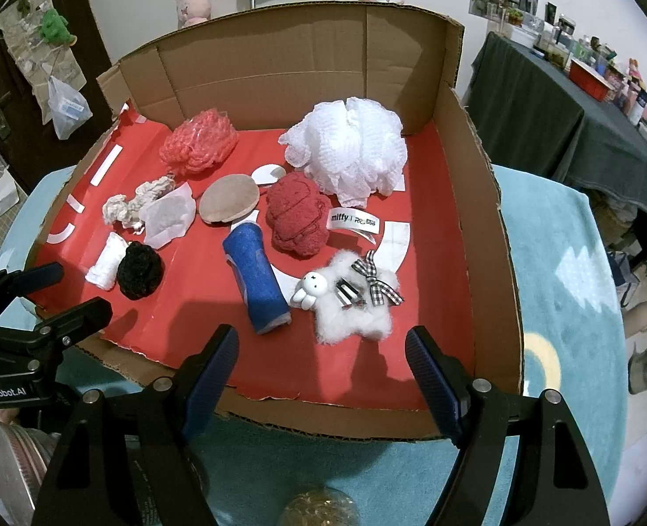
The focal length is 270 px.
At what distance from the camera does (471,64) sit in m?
0.751

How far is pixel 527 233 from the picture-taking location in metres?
0.189

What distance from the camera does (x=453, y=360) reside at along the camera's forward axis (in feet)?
0.267

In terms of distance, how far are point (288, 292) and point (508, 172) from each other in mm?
253

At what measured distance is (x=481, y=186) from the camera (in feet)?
0.413

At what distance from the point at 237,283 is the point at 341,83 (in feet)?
0.640

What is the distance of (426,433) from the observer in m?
0.093

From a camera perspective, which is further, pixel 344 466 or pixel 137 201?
pixel 137 201

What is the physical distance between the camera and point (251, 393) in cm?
13.1

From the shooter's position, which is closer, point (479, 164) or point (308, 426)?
point (308, 426)

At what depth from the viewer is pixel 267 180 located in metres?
0.225

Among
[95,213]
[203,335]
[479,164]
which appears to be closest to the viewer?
[479,164]

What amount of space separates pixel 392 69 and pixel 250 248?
0.629ft

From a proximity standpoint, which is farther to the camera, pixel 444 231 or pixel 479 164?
pixel 444 231

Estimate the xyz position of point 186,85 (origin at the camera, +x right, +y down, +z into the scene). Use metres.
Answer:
(-0.145, -0.188, 0.215)

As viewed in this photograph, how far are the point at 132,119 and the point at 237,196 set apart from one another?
0.675ft

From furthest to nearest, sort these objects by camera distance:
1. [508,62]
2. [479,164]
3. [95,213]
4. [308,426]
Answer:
1. [508,62]
2. [95,213]
3. [479,164]
4. [308,426]

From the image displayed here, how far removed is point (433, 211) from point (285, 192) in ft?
0.351

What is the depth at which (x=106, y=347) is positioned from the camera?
5.21 inches

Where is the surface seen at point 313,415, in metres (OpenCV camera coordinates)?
(-0.005, 0.072, 0.114)

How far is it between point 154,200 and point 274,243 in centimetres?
12.6

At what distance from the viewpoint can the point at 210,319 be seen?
0.163 m

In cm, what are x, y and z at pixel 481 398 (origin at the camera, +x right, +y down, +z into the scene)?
(4.7, 4.0, 6.3)
